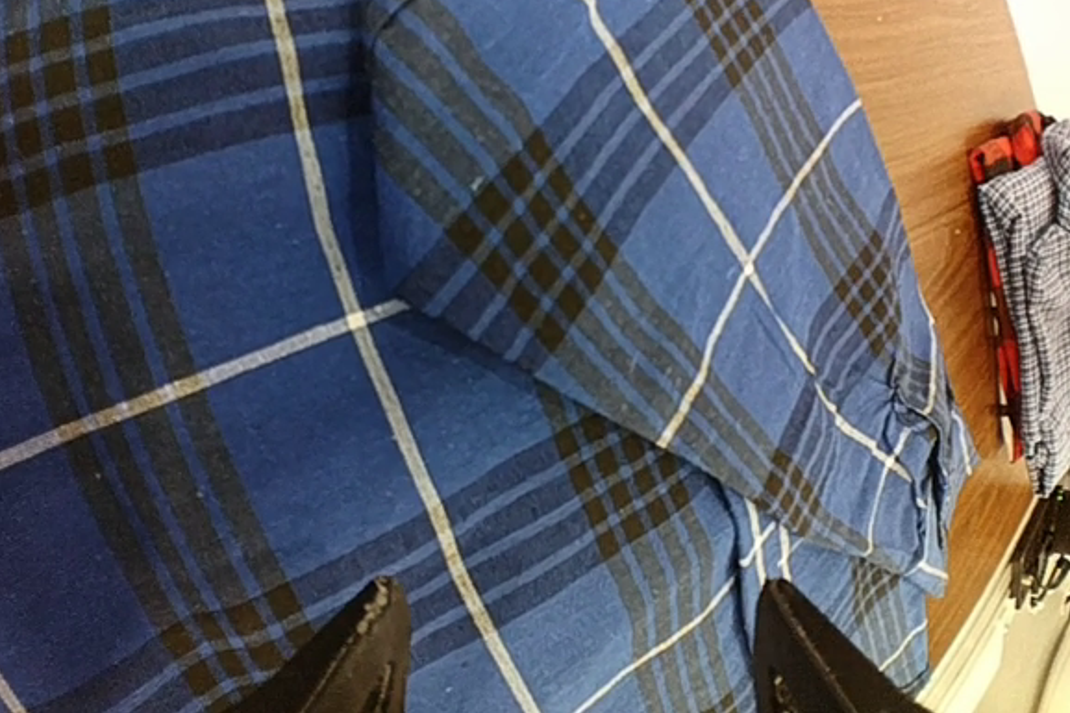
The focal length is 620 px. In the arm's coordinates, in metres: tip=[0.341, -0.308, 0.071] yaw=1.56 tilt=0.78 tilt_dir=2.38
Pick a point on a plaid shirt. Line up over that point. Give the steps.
Plaid shirt: at (437, 234)
Going straight down, the gripper lands at: (459, 540)
Offset right in the image ≈ -0.013 m
Offset up in the image ≈ 0.067 m
Image right, in the arm's axes = (cos(yaw), sin(yaw)) = (cos(1.56), sin(1.56)) = (0.011, 1.000)
Image up, in the arm's axes = (-sin(yaw), cos(yaw)) = (-1.000, 0.011)
Move = offset right * image right + offset up * image up = -0.013 * (0.011, 1.000) + 0.067 * (-1.000, 0.011) = (-0.067, -0.012) m
New position = tip + move = (0.341, -0.308) + (-0.067, -0.012) = (0.274, -0.320) m
Length of the move = sqrt((-0.067)^2 + (-0.012)^2) = 0.068 m
Lined up already (within 0.02 m)? 0.068 >= 0.02, so no
